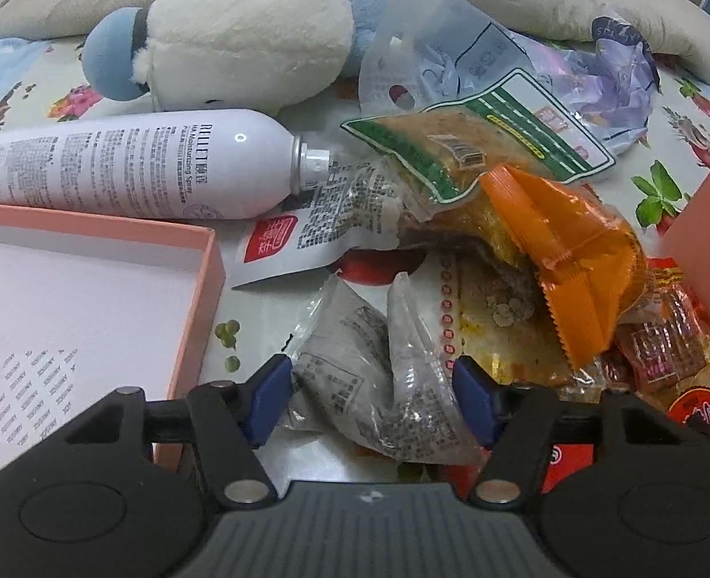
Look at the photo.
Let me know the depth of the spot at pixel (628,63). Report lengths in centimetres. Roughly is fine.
26 cm.

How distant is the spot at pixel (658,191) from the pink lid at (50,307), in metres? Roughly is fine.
0.45 m.

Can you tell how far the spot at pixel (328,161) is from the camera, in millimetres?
214 mm.

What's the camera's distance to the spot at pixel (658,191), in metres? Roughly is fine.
0.29 m.

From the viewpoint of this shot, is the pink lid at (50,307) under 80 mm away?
No.

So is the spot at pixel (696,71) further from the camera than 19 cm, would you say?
Yes.

